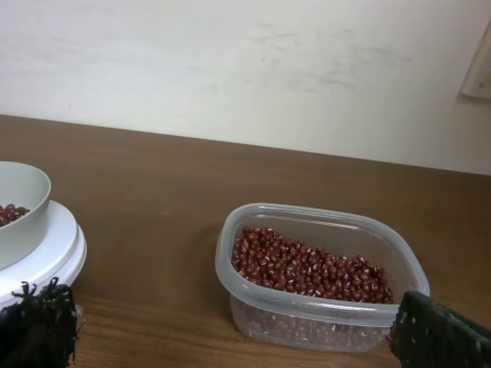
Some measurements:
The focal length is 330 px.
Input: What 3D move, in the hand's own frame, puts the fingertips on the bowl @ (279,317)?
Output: 2.9cm right, 12.1cm down and 11.0cm forward.
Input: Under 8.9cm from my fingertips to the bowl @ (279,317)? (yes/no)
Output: No.
